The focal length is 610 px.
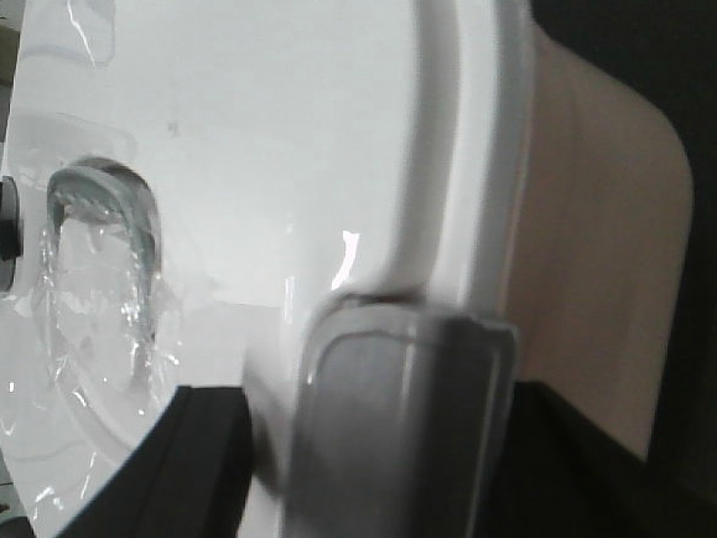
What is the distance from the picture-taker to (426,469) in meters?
0.08

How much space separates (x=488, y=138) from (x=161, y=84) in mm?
98

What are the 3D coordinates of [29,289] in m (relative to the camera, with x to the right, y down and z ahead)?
(-0.125, 0.008, 0.233)

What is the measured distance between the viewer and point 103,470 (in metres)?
0.18

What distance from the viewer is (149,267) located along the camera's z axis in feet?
0.49

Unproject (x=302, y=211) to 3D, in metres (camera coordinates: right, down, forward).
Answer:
(-0.010, -0.010, 0.105)

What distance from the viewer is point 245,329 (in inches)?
4.63

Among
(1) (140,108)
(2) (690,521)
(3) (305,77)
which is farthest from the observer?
(1) (140,108)

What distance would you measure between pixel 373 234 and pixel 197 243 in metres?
0.06

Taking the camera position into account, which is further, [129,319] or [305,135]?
[129,319]

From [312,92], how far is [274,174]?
17 millimetres

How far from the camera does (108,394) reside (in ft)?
0.56

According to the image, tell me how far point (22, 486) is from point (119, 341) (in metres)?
0.11

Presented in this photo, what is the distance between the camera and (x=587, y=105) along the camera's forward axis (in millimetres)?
131

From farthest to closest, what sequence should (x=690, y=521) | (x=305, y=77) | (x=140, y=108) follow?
(x=140, y=108)
(x=305, y=77)
(x=690, y=521)

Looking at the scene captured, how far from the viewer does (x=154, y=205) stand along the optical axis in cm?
14.7

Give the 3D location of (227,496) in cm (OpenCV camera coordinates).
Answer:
(-1.8, 3.1, 8.5)

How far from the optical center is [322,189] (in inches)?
3.98

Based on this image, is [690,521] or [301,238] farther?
[301,238]

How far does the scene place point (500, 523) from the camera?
0.08m

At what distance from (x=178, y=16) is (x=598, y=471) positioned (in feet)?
0.42

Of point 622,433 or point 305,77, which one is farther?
point 622,433
